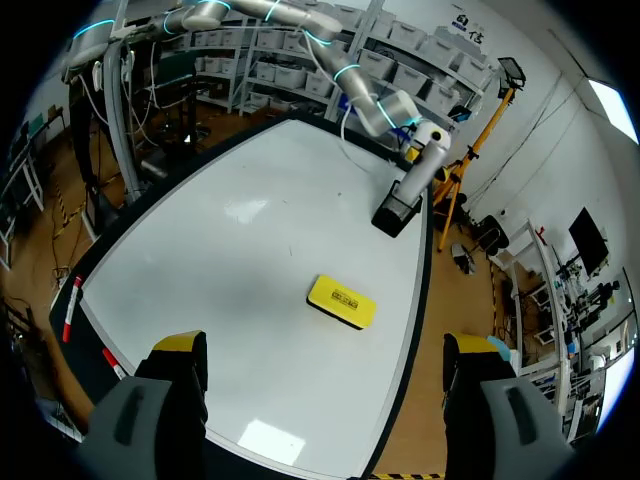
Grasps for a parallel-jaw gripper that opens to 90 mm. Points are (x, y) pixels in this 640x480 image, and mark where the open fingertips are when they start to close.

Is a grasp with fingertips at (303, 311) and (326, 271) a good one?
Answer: No

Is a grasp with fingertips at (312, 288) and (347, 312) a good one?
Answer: No

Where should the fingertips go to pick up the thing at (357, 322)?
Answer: [[326, 326], [346, 284]]

